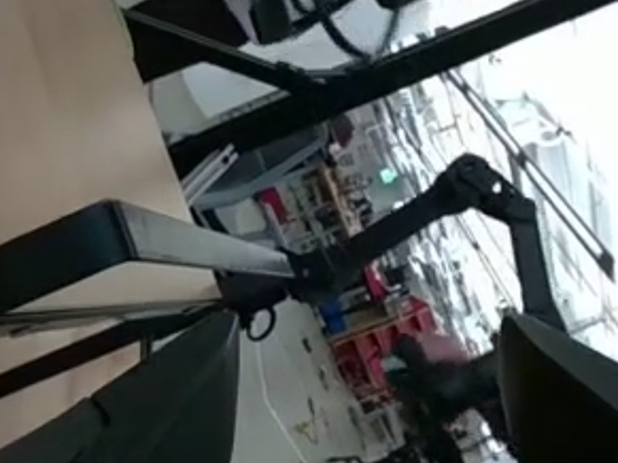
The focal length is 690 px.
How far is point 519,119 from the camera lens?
4390mm

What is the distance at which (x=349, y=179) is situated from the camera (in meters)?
4.56

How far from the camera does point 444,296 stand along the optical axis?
13.956ft

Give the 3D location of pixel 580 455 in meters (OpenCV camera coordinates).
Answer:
(0.031, 0.025, 0.078)

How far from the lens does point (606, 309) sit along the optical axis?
415.4cm

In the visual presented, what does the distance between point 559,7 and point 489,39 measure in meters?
0.08

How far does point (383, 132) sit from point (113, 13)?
171.88 inches

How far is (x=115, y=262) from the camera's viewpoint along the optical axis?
0.364 ft

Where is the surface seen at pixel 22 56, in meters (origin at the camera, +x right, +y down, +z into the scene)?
(-0.080, -0.049, 0.193)

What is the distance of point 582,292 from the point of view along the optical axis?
4339mm

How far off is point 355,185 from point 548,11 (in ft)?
12.46

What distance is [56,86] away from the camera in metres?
0.21

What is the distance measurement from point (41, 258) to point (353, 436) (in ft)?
14.94

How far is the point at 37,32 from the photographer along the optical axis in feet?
0.70

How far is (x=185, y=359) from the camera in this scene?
87 millimetres

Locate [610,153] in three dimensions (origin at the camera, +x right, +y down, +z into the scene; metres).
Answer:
(1.701, -0.437, 3.842)

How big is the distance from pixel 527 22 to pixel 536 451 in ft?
2.37
